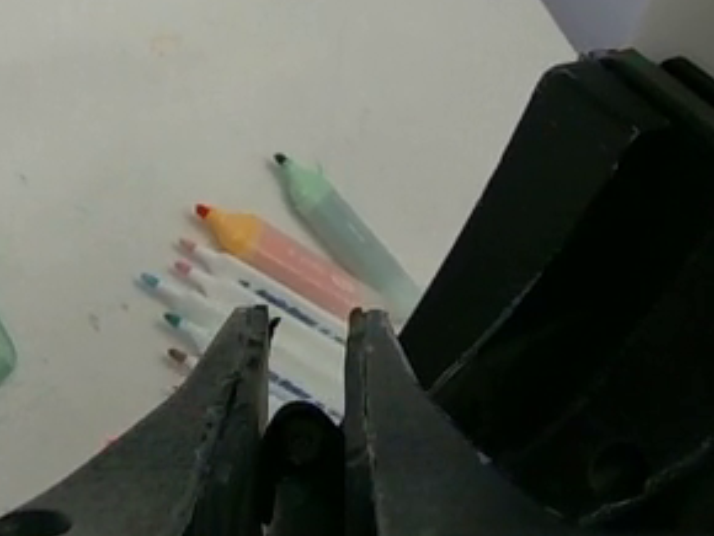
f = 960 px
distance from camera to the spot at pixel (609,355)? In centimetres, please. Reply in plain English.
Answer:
Along the camera's viewing axis, the spot at pixel (609,355) is 15.3cm out.
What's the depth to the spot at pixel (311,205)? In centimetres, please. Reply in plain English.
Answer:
The spot at pixel (311,205) sits 46.5cm from the camera.
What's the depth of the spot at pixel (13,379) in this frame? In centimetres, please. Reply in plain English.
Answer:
The camera's distance to the spot at pixel (13,379) comes out to 35.6cm.
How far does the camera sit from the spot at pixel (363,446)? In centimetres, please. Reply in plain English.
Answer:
In camera coordinates, the spot at pixel (363,446) has a depth of 9.5cm.
